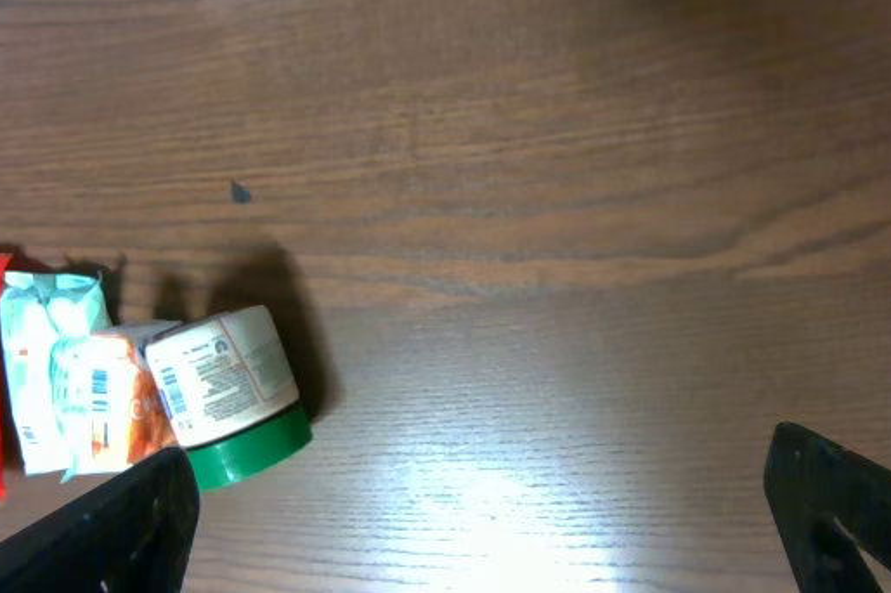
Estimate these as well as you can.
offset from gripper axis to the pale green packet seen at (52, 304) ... 25.4 cm left, 8.5 cm down.
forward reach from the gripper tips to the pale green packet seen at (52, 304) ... 22.9 cm.
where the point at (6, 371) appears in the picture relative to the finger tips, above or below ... Above.
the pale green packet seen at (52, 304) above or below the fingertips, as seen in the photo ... Above.
